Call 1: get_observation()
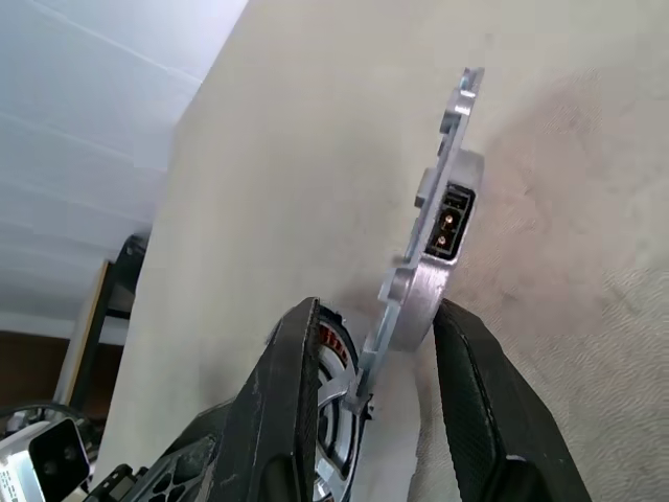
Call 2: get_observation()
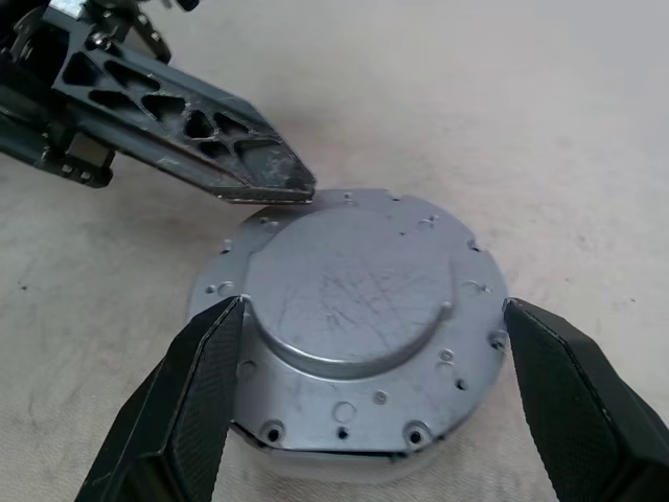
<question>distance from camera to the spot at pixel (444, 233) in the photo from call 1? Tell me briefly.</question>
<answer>Approximately 8.9 cm.</answer>
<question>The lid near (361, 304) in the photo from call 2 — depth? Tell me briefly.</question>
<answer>It's 10.0 cm away.</answer>
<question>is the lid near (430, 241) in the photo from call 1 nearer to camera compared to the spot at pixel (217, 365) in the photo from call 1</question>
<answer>yes</answer>
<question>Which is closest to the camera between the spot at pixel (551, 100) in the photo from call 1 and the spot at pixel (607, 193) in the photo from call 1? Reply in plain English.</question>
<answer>The spot at pixel (607, 193) in the photo from call 1, I think.</answer>
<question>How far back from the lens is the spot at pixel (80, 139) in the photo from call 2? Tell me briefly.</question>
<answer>Estimated at 11.8 cm.</answer>
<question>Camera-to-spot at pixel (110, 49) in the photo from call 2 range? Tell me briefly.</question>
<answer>It's about 10.6 cm away.</answer>
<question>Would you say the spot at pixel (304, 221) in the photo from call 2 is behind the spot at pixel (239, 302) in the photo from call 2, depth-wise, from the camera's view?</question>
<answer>yes</answer>
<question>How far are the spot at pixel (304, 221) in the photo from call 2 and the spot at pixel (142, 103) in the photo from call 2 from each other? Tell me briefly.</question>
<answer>I get 5.3 cm.</answer>
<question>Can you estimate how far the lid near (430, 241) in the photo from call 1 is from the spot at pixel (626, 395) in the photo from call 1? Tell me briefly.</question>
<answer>Roughly 6.0 cm in a straight line.</answer>
